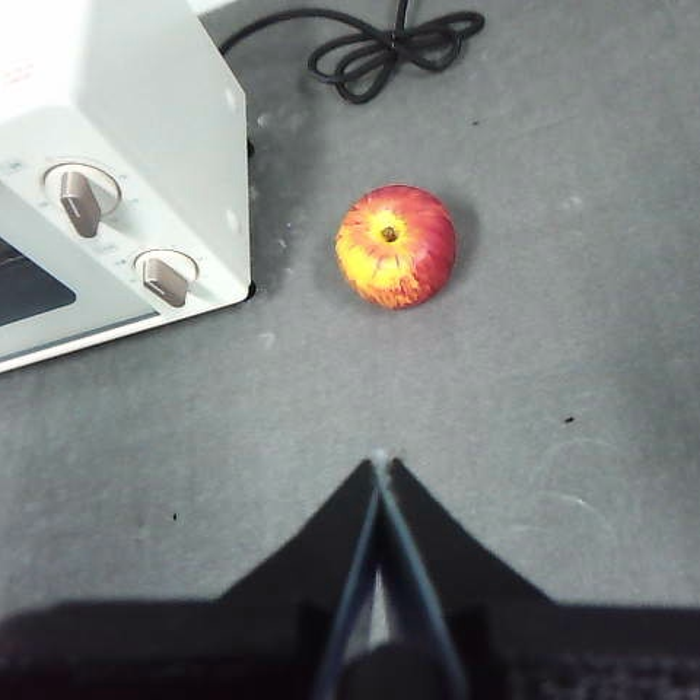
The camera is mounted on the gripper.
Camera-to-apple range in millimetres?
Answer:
393
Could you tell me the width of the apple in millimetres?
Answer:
73
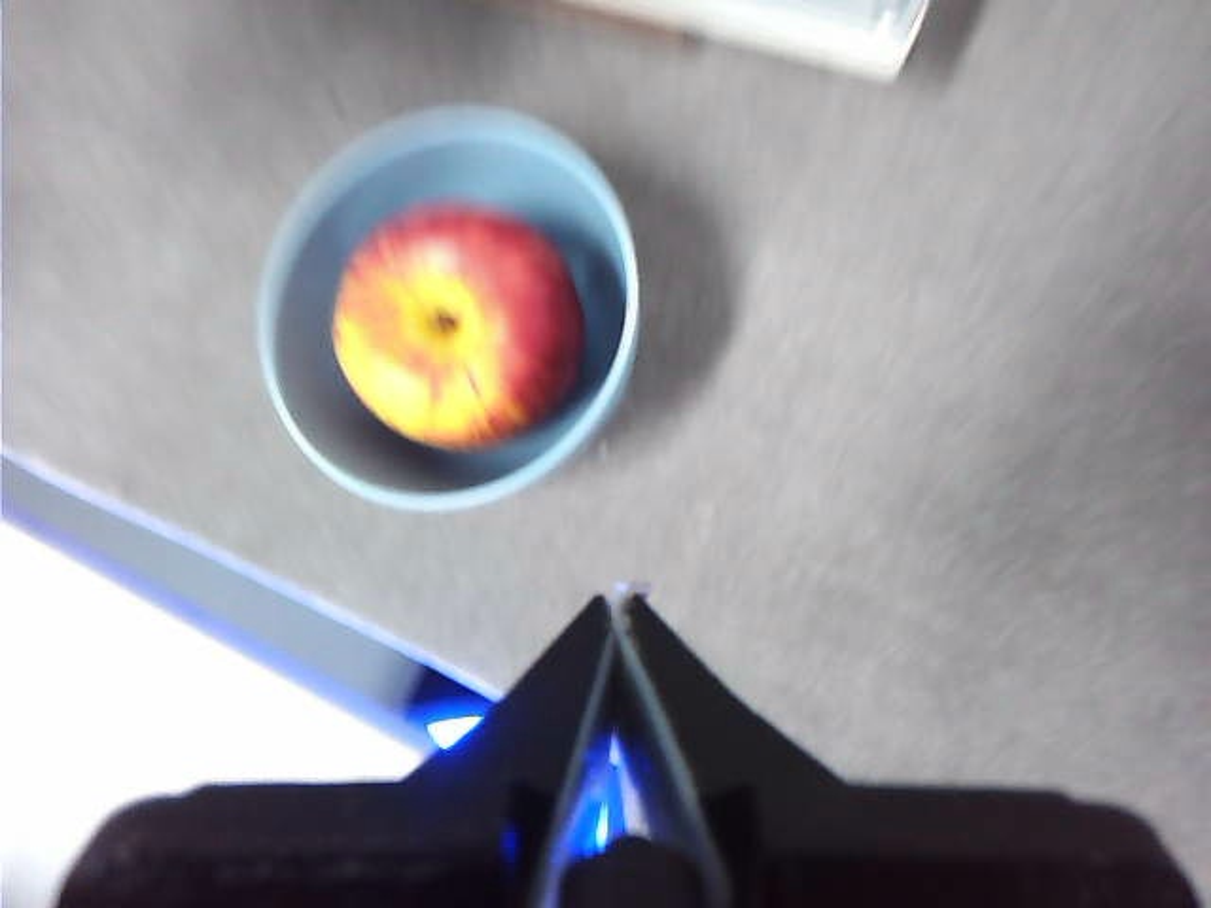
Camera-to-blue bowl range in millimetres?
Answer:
276
